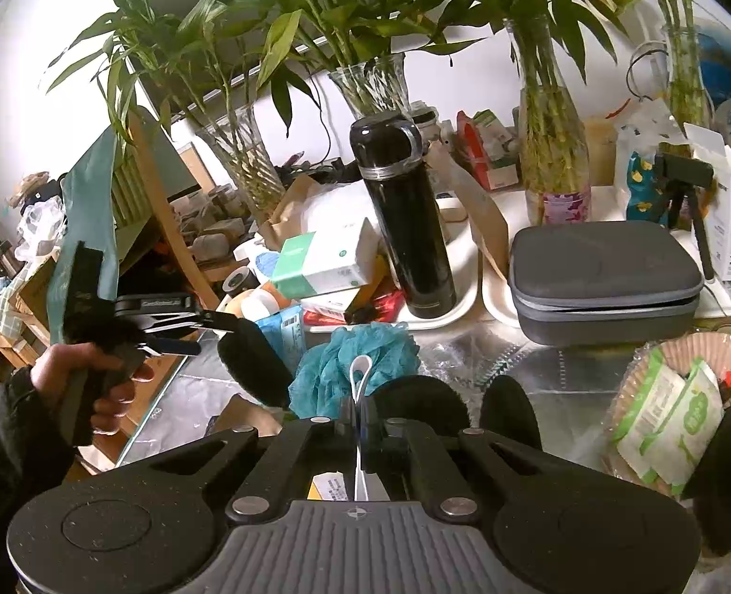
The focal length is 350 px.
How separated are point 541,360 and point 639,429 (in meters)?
0.135

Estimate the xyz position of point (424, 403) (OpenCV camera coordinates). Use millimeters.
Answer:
(45, 80, 256)

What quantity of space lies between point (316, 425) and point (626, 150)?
51.7 cm

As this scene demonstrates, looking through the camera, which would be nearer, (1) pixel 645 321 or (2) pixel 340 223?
(1) pixel 645 321

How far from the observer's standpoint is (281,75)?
1.492 feet

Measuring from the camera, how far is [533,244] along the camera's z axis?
1.151 ft

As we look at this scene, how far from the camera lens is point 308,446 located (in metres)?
0.082

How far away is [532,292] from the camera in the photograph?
29.4 centimetres

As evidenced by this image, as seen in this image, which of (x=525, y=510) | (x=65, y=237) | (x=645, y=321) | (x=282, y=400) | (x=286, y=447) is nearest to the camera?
(x=525, y=510)

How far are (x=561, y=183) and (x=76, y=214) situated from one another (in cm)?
112.9

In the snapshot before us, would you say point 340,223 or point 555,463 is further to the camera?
point 340,223

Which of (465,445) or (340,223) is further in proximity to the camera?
(340,223)

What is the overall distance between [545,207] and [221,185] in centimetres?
103.3

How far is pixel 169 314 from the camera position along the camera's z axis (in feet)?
0.876

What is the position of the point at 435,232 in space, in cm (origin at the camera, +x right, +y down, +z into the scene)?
(7.4, -6.8, 36.3)

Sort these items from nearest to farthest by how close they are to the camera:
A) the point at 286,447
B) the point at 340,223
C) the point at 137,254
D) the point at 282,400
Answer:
the point at 286,447 → the point at 282,400 → the point at 340,223 → the point at 137,254

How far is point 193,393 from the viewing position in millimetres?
471

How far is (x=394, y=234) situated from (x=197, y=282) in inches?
25.12

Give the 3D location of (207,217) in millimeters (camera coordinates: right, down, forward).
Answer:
(-541, -281, 1119)

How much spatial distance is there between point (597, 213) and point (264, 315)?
516mm

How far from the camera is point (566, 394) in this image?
292mm

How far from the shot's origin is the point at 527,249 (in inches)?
13.74

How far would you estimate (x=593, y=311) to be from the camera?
0.861 ft
